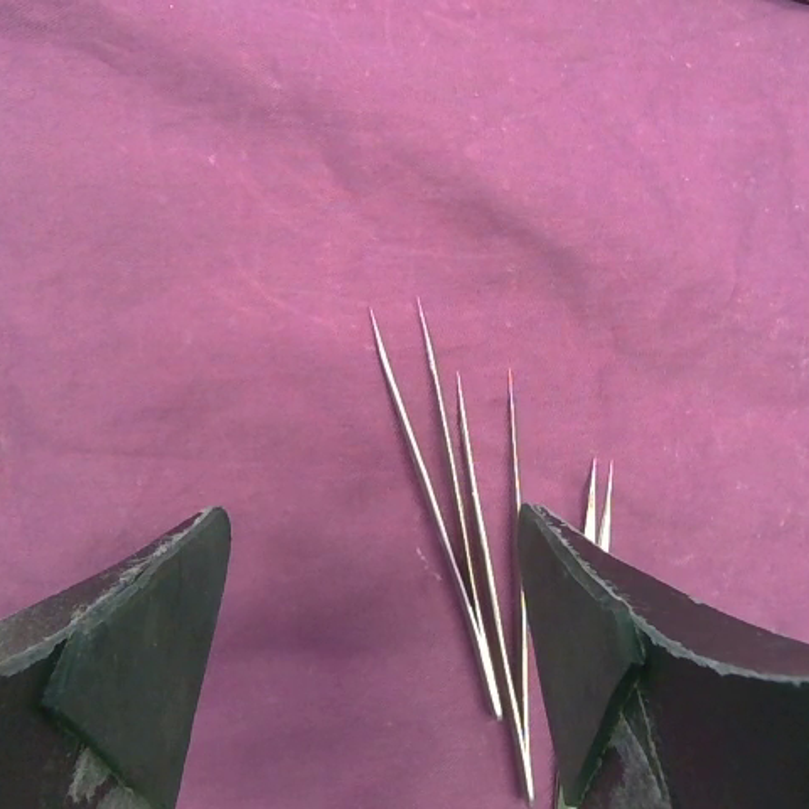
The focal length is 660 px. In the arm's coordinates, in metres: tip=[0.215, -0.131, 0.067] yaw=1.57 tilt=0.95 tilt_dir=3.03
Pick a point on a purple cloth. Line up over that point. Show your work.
Purple cloth: pixel (659, 206)
Going straight down, the gripper lands at: (354, 507)
Gap right in the image: about 0.105 m
Gap up in the image: about 0.103 m
Image right, in the arm's axes = (cos(yaw), sin(yaw)) = (cos(1.57), sin(1.57)) = (0.001, 1.000)
Image up, in the arm's axes = (-sin(yaw), cos(yaw)) = (-1.000, 0.001)
Move = gap right * image right + gap up * image up = 0.105 * (0.001, 1.000) + 0.103 * (-1.000, 0.001) = (-0.103, 0.105) m
Goal = tip + move = (0.215, -0.131) + (-0.103, 0.105) = (0.112, -0.026) m
Length of the move = sqrt((-0.103)^2 + 0.105^2) = 0.147 m
Lined up before moving (within 0.02 m)? 0.147 >= 0.02, so no
